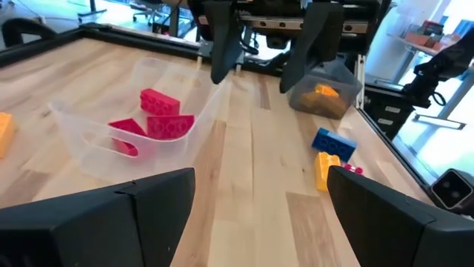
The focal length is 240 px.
[request] If the yellow-orange block at (326, 159) were moved slightly leftward in the frame, would it get farther from the red block at (158, 104) in the image?
[reply] No.
[request] Where should a highlight box go to cover the blue block at (329, 143), left or right?
[reply] Right.
[request] Which way would a fan aimed from the blue block at (329, 143) at the red block at (158, 104) push the air, right or left as seen by the camera?
[reply] Left.
